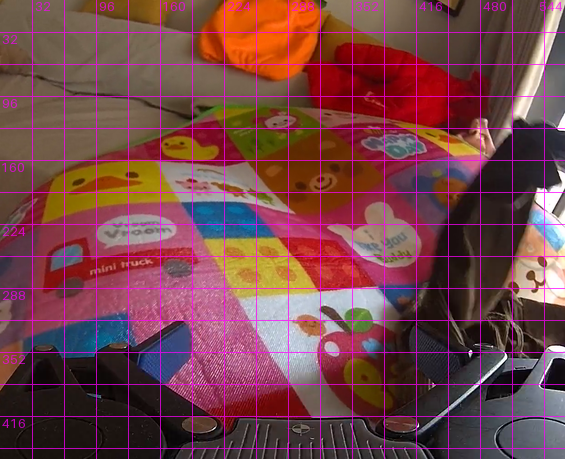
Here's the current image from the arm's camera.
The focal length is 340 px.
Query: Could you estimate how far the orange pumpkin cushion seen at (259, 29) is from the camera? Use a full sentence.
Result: In camera coordinates, the orange pumpkin cushion seen at (259, 29) has a depth of 0.954 m.
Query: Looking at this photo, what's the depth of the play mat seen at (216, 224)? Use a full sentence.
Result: In camera coordinates, the play mat seen at (216, 224) has a depth of 0.403 m.
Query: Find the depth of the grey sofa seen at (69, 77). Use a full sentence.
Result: Looking through the camera, the grey sofa seen at (69, 77) is about 0.954 m away.
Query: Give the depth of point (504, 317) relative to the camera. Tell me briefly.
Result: The distance between the lens and point (504, 317) is 0.331 m.
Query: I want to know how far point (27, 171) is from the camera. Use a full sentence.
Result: From where the picture was taken, point (27, 171) is about 0.500 m away.
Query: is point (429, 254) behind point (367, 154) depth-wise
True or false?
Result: False
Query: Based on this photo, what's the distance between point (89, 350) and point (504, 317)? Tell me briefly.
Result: The distance from point (89, 350) to point (504, 317) is 0.418 m.
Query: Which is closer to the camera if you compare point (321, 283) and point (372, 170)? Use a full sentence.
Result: Between point (321, 283) and point (372, 170), the one closer to the camera is point (321, 283).
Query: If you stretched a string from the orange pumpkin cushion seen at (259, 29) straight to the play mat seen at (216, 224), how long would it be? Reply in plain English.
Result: Straight-line distance, the orange pumpkin cushion seen at (259, 29) to the play mat seen at (216, 224): 0.835 m.
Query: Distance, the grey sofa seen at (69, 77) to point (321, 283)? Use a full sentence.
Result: The Euclidean distance from the grey sofa seen at (69, 77) to point (321, 283) measures 1.164 m.
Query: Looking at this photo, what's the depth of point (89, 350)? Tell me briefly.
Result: From the lens, point (89, 350) is about 0.202 m away.
